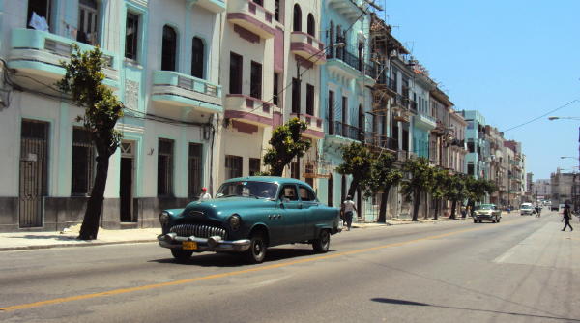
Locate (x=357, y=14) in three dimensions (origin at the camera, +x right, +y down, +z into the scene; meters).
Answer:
(4.92, -10.80, 42.28)

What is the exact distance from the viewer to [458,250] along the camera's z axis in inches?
687

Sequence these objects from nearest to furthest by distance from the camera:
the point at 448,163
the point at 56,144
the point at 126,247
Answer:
the point at 126,247 < the point at 56,144 < the point at 448,163

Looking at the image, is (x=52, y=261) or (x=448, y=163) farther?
(x=448, y=163)

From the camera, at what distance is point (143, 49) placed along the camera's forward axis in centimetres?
2273

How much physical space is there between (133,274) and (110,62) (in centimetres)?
1242

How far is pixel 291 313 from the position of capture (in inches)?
279

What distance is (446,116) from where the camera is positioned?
75.6 m

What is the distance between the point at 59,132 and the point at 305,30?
1983cm

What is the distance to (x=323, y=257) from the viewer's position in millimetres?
13641

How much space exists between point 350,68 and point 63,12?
24246mm

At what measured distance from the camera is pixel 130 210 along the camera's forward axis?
22734mm

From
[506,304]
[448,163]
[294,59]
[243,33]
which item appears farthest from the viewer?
[448,163]

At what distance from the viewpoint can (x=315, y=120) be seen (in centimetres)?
3541

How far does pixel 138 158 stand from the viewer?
22609mm

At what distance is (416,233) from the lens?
89.5 ft

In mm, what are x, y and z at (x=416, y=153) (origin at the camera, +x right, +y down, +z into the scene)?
(13029, -849, 59625)

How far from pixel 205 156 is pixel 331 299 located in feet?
61.5

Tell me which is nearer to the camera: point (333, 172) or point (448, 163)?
point (333, 172)

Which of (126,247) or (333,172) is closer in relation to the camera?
(126,247)

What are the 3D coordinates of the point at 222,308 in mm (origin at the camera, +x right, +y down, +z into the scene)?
(-831, 1823, 7141)

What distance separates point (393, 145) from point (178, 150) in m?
30.6

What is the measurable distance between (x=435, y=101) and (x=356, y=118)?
29.8 metres
